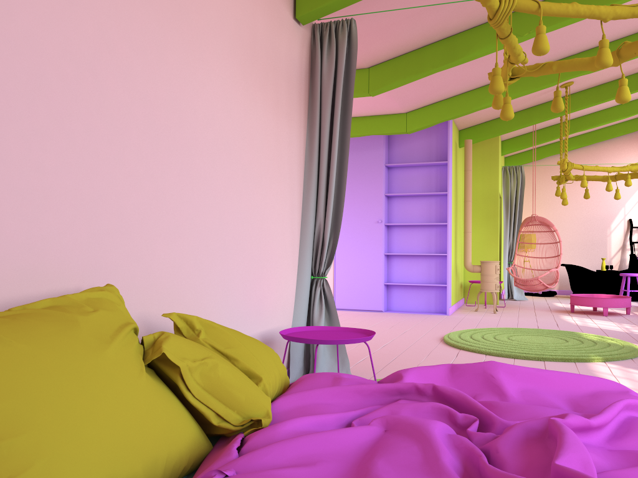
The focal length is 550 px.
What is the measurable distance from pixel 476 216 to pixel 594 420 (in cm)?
907

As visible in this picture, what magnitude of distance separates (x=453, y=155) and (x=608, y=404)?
7.17 meters

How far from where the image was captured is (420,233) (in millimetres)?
8764

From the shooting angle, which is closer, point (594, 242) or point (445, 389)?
point (445, 389)

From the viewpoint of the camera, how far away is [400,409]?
1893mm

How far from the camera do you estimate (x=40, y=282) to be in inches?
76.4

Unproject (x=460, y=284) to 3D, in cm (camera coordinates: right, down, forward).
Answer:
(255, 70, 994)

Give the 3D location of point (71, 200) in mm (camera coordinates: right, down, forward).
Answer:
(-929, -170, 2072)

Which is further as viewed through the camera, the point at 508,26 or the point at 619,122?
the point at 619,122

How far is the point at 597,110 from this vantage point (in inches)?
416

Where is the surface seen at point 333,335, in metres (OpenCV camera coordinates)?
(0.09, 0.57, 3.46)

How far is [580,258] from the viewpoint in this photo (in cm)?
1269

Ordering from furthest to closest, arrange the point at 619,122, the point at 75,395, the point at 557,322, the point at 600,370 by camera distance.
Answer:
the point at 619,122
the point at 557,322
the point at 600,370
the point at 75,395

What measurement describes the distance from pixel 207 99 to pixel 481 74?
5037 millimetres

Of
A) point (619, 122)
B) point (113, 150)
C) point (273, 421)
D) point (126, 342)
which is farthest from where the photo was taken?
point (619, 122)

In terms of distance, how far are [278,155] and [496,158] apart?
7.44 m

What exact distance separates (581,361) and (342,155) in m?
2.79

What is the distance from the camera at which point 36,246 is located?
1.92 metres

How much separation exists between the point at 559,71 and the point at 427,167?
14.5 ft

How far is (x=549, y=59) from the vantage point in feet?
23.1

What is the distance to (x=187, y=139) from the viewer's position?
2.78 metres

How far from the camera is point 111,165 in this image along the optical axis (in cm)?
227

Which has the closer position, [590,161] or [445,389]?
[445,389]
